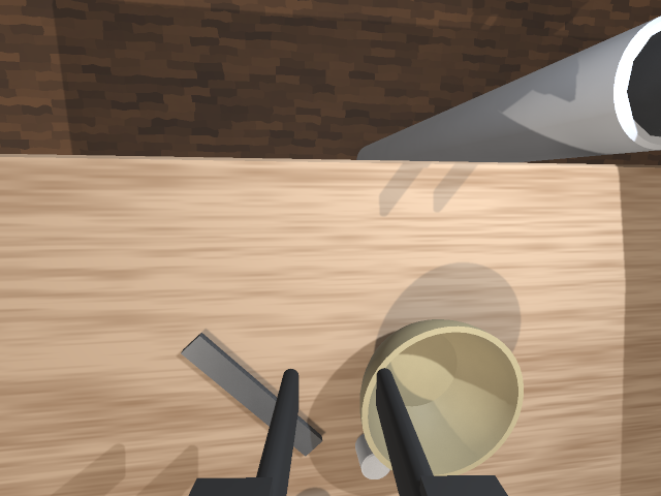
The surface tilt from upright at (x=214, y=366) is 90°.
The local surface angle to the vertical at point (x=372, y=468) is 90°.
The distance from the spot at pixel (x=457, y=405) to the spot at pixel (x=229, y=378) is 0.175 m.
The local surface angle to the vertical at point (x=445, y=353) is 90°.
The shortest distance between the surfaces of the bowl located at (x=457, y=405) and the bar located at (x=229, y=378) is 0.050 m.
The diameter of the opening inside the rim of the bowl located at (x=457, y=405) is 0.103 m.
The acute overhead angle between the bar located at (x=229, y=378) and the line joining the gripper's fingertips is 48°.
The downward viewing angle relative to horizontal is 76°.
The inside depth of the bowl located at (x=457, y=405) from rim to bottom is 0.045 m.
